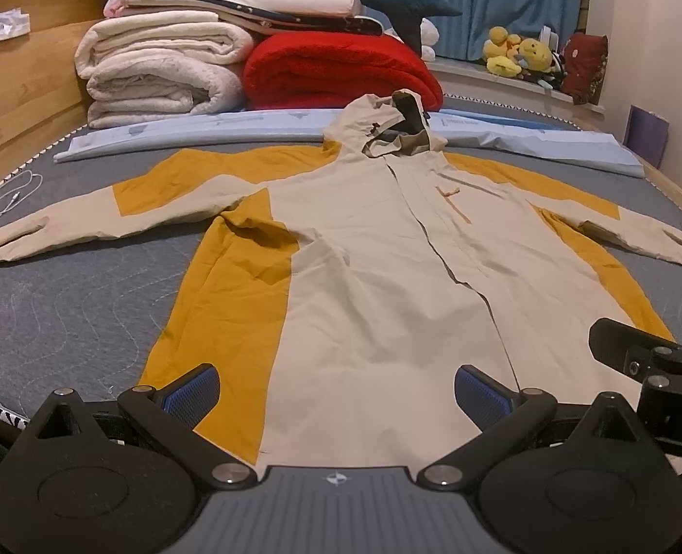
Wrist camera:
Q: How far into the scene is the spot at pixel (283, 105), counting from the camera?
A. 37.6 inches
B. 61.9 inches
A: A
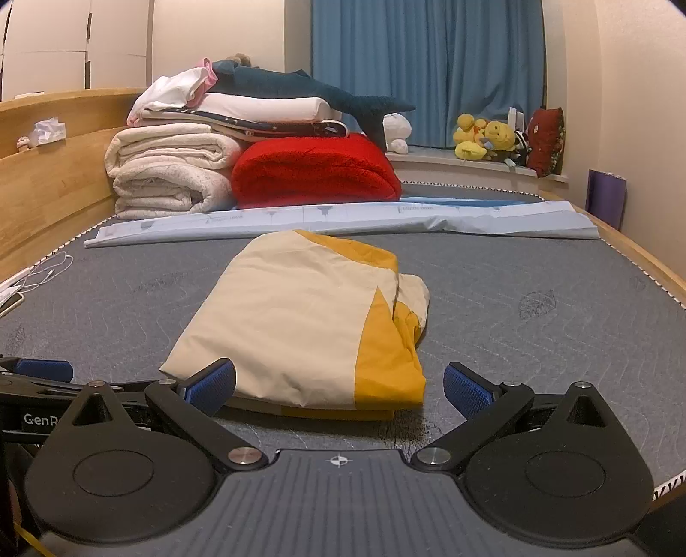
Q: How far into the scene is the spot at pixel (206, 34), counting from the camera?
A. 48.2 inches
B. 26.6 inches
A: A
